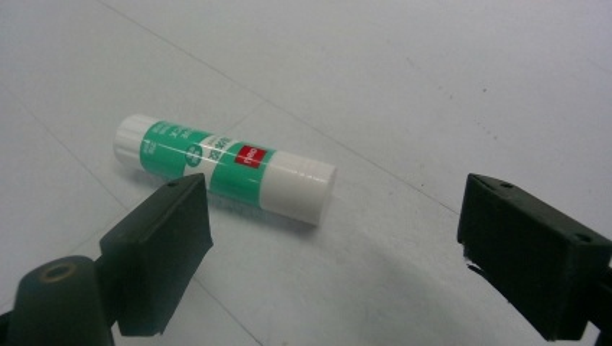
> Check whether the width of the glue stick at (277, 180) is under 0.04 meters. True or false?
True.
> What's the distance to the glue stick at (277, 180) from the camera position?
About 0.124 meters.
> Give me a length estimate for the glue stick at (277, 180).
About 0.095 meters.
